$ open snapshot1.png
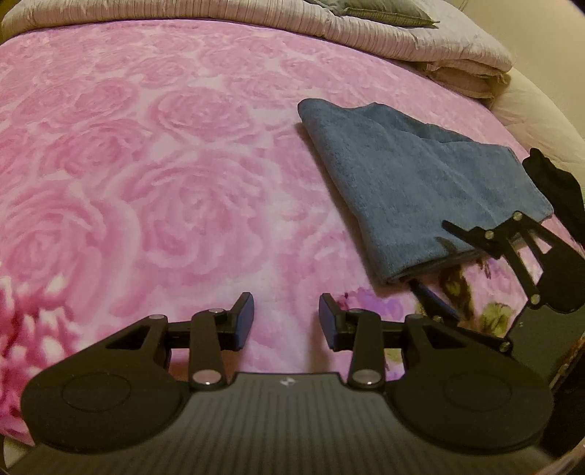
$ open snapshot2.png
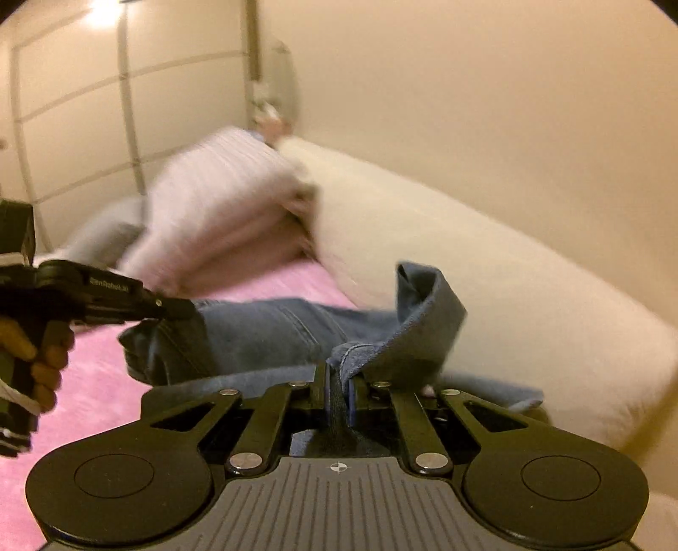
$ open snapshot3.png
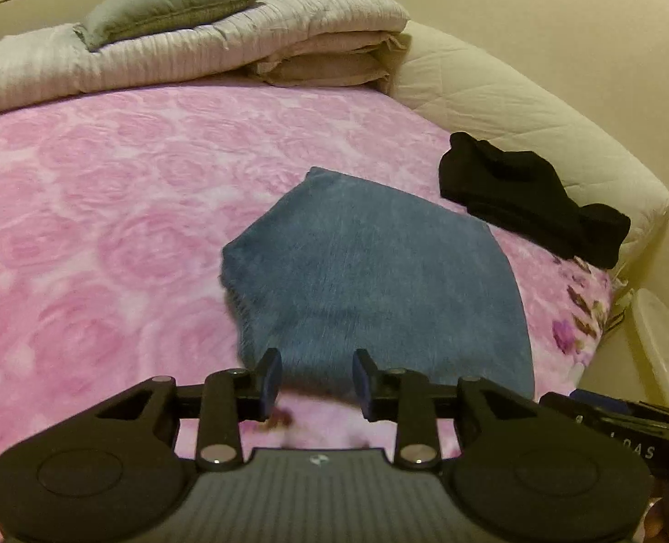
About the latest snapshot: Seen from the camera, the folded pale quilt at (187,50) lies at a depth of 54 centimetres.
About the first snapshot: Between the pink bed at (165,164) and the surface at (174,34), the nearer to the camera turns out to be the pink bed at (165,164).
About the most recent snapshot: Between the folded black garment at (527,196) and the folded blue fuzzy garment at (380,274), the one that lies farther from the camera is the folded black garment.
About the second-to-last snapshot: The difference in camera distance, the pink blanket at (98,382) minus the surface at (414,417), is 51 centimetres.
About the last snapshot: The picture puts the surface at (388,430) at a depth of 23 centimetres.
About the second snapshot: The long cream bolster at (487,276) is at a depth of 43 centimetres.
